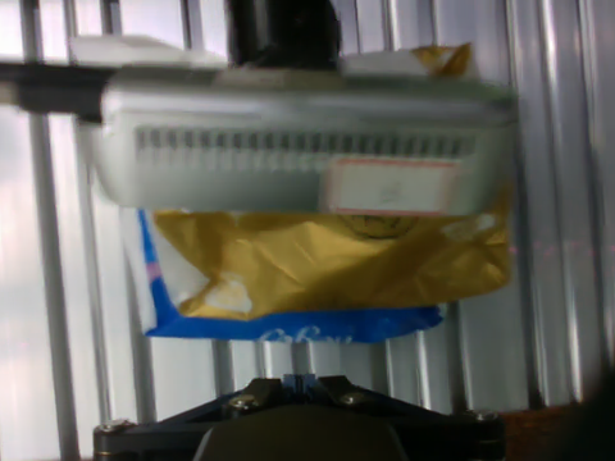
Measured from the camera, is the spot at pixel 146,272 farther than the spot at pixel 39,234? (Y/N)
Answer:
N.
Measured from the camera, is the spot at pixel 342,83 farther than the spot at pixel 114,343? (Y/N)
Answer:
N.
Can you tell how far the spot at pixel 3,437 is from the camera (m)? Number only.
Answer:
0.291
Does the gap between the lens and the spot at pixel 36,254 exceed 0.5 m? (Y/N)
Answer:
N.
